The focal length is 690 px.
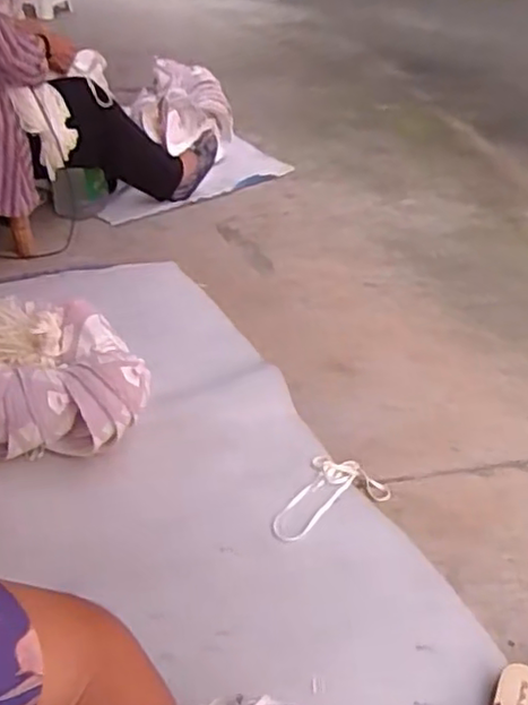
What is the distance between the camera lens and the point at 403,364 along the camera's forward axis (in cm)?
158.6

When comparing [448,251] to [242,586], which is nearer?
[242,586]

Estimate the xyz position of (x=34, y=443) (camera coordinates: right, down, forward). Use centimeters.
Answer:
(-40.0, 15.9, 119.1)

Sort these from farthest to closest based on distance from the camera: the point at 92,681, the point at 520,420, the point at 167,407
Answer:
the point at 520,420 → the point at 167,407 → the point at 92,681

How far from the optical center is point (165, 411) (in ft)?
4.471

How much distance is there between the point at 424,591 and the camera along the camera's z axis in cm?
110.2

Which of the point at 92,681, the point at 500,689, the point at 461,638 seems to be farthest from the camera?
the point at 461,638

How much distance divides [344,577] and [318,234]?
1.206 metres

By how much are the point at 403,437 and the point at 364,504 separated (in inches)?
8.47

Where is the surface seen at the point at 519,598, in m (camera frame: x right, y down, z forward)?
(0.420, 0.403, 1.107)

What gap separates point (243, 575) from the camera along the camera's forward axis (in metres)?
1.096

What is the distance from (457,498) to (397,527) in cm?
14.8

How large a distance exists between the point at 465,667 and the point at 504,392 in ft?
2.420

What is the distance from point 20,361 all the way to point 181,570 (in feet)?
1.621

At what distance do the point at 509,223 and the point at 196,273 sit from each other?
3.529 feet

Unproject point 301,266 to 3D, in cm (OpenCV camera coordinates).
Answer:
(10.0, -22.5, 192.8)

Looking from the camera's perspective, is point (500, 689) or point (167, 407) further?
point (167, 407)

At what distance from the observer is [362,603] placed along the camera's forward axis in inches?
42.00

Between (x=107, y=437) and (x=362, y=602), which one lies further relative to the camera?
(x=107, y=437)

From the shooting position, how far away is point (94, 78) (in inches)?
71.83

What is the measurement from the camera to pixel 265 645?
995 mm

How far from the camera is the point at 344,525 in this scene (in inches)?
47.05

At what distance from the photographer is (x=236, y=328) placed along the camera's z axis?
5.293ft
